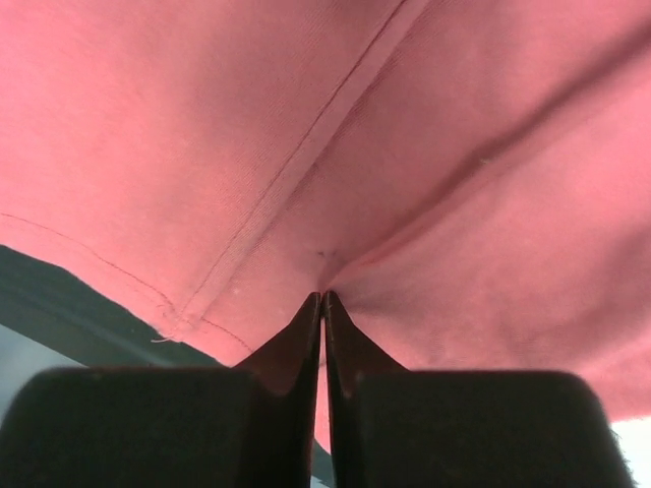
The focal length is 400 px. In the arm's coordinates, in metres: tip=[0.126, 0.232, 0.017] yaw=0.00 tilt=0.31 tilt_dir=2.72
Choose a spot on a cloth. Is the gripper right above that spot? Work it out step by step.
Cloth: pixel (220, 160)
Going straight down, the gripper lands at: (324, 294)
Gap right in the picture ~ -0.034 m
Gap up in the picture ~ 0.051 m
Picture right, in the arm's axes = (cos(yaw), sin(yaw)) = (cos(0.00), sin(0.00)) = (1.000, 0.000)
Picture up, in the arm's axes = (-sin(yaw), cos(yaw)) = (0.000, 1.000)
Move = gap right * picture right + gap up * picture up = -0.034 * (1.000, 0.000) + 0.051 * (0.000, 1.000) = (-0.034, 0.051) m
Target = tip + move = (0.126, 0.232) + (-0.034, 0.051) = (0.092, 0.283) m
Length of the move = sqrt((-0.034)**2 + 0.051**2) = 0.061 m
Lined up (within 0.02 m)? 0.061 >= 0.02, so no
